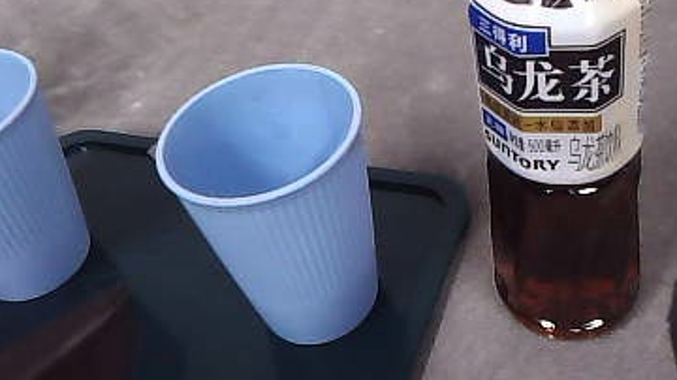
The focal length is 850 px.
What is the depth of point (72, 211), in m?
0.43
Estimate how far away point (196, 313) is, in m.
0.41
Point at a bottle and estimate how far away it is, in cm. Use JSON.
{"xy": [557, 10], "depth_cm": 26.3}
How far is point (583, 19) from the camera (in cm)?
26.3
